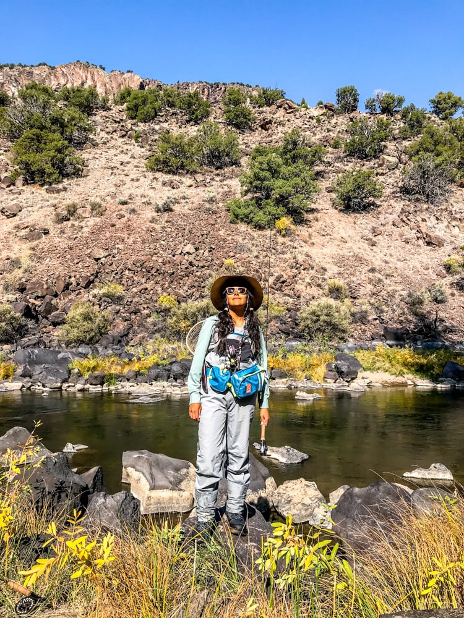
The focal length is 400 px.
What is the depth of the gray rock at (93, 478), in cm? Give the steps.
Edge pixels: (89, 469), (101, 491)
Real size: about 28.1 cm
Size in pixels = sqrt((101 - 89)^2 + (491 - 469)^2) = 25 px
Distance = focal length * real size / size in pixels = 400 * 28.1 / 25 = 449.6 cm
